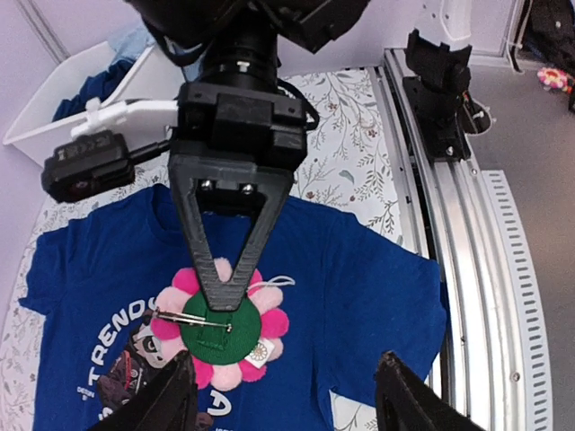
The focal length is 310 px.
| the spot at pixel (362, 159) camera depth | 42.8 centimeters |
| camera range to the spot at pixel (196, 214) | 14.8 centimeters |
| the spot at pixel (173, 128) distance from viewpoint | 16.2 centimeters |
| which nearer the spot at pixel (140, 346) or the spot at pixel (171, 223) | The spot at pixel (140, 346) |
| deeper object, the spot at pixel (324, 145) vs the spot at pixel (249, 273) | The spot at pixel (324, 145) |
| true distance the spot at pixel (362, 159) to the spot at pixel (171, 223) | 29.3 centimeters |
